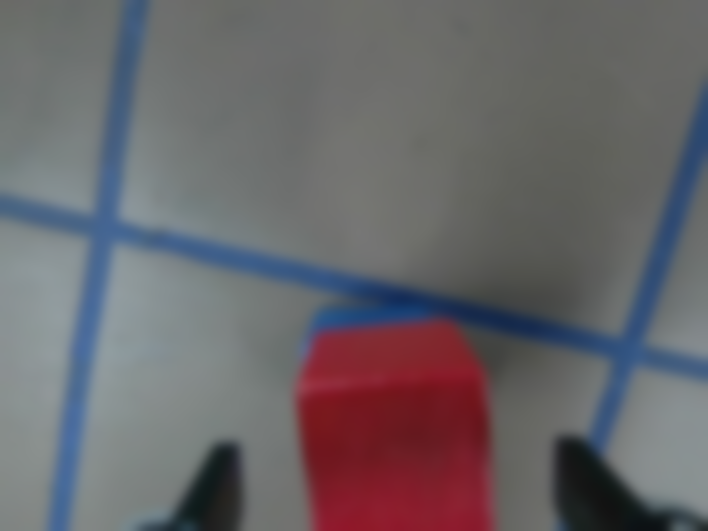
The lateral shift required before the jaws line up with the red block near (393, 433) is 0.2 cm to the left.
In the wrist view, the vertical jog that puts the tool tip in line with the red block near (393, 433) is 1.7 cm up.
